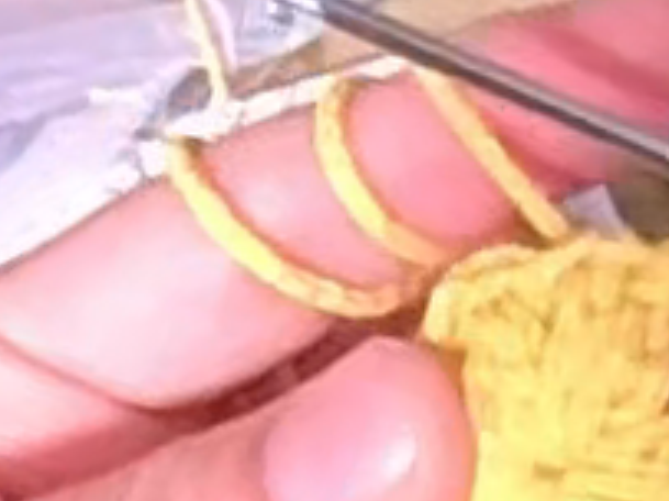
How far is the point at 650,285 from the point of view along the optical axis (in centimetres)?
16.4

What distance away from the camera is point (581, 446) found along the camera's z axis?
16.5 centimetres

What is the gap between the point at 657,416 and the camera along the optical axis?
0.536ft

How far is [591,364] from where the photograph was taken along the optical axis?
0.16 meters

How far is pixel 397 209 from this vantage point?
0.613 ft

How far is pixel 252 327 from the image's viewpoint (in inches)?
7.76

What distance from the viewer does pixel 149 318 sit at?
0.656 feet

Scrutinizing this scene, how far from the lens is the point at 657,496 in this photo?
164mm
